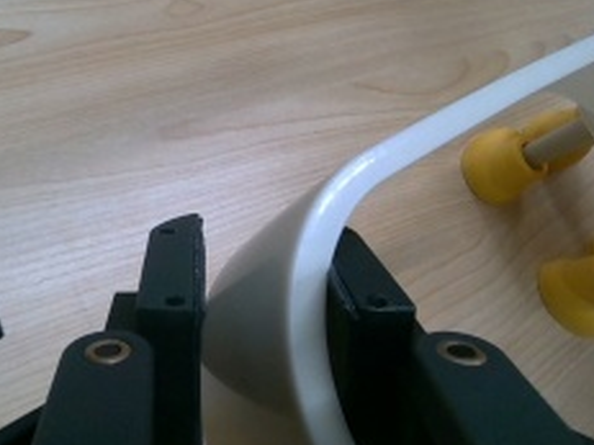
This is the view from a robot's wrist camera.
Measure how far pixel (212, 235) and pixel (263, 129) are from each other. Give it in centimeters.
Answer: The distance is about 6.0 cm.
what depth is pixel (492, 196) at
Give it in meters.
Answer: Around 0.310 m.
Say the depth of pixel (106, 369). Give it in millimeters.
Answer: Depth: 66 mm.
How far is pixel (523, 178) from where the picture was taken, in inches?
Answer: It's roughly 11.8 in from the lens.
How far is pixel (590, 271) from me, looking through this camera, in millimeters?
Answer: The depth is 298 mm.
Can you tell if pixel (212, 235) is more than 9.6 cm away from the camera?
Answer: yes
